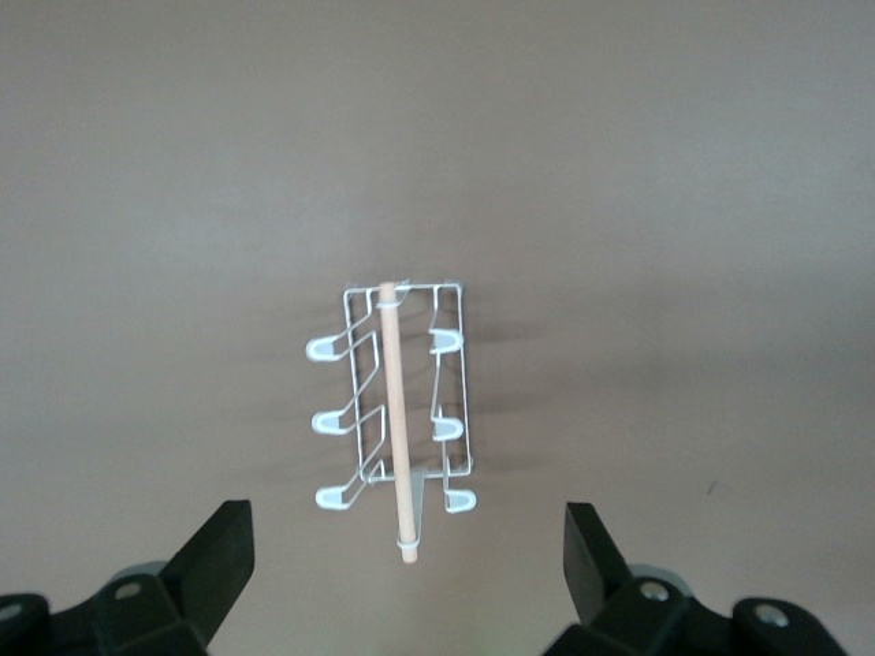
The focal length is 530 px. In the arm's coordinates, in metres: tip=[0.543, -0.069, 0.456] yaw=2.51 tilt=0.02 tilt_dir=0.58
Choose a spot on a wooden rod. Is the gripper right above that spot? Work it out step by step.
Wooden rod: at (387, 290)
Going straight down, the gripper lands at: (436, 345)
Gap right in the picture ~ -0.034 m
Gap up in the picture ~ 0.069 m
Picture right, in the arm's axes = (cos(yaw), sin(yaw)) = (cos(2.51), sin(2.51)) = (-0.807, 0.590)
Picture up, in the arm's axes = (-sin(yaw), cos(yaw)) = (-0.590, -0.807)
Move = gap right * picture right + gap up * picture up = -0.034 * (-0.807, 0.590) + 0.069 * (-0.590, -0.807) = (-0.013, -0.076) m
New position = tip + move = (0.543, -0.069) + (-0.013, -0.076) = (0.530, -0.145) m
Distance to move = sqrt((-0.013)**2 + (-0.076)**2) = 0.077 m
Lined up (within 0.02 m)? 0.077 >= 0.02, so no
